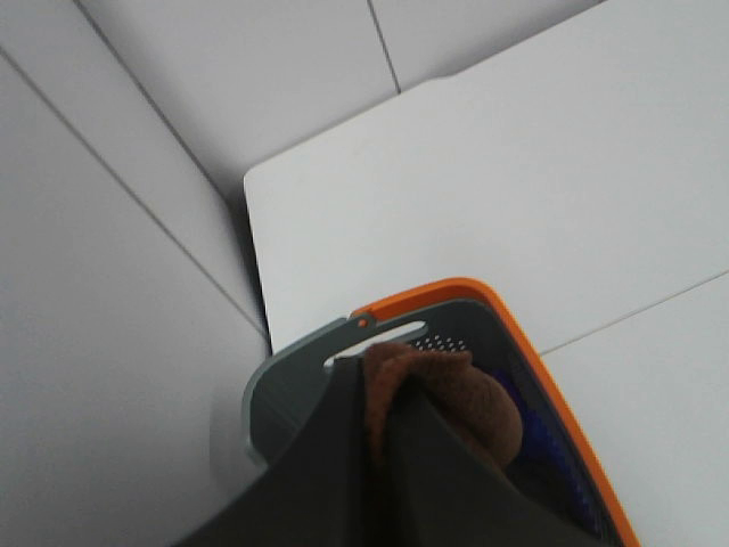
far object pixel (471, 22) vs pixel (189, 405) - pixel (471, 22)
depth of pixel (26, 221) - 47 cm
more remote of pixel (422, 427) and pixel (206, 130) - pixel (206, 130)
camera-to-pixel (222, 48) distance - 92 cm
